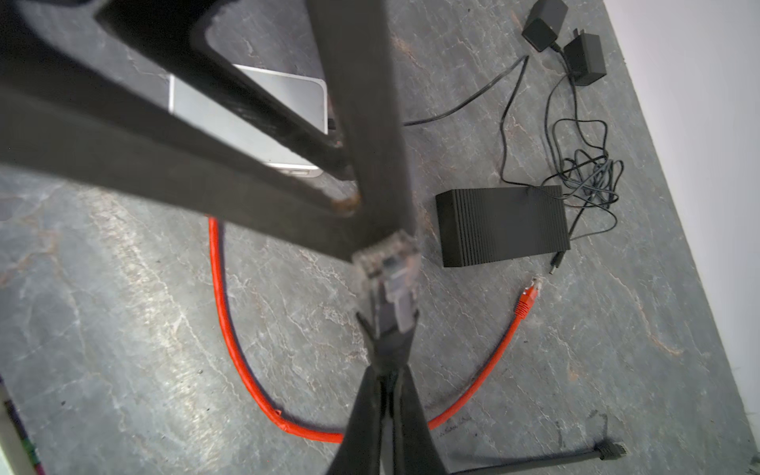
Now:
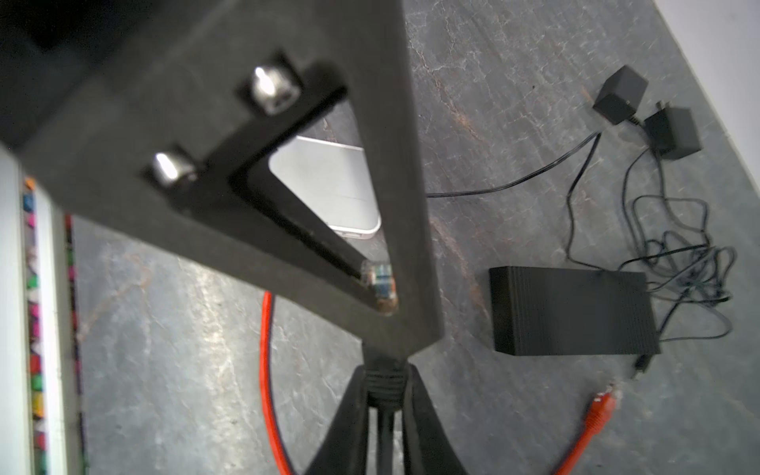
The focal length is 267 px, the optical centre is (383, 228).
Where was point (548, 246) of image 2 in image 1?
[485, 170]
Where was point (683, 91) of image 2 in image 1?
[595, 20]
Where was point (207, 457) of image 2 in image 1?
[178, 408]
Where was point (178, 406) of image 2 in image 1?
[132, 369]
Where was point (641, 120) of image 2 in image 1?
[561, 47]
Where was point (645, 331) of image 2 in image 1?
[560, 233]
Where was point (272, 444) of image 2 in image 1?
[245, 382]
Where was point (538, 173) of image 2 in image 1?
[473, 98]
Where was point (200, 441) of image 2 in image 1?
[167, 396]
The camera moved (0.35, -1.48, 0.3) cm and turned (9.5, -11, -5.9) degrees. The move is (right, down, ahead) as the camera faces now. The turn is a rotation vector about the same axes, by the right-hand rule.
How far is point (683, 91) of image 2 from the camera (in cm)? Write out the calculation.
Same point in image 1: (595, 20)
Lens distortion: small, but non-square pixels can throw off triangulation
Estimated depth ≈ 35.2 cm
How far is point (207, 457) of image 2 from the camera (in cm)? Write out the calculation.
Same point in image 1: (178, 408)
Lens distortion: small, but non-square pixels can throw off triangulation
Estimated depth ≈ 18.1 cm
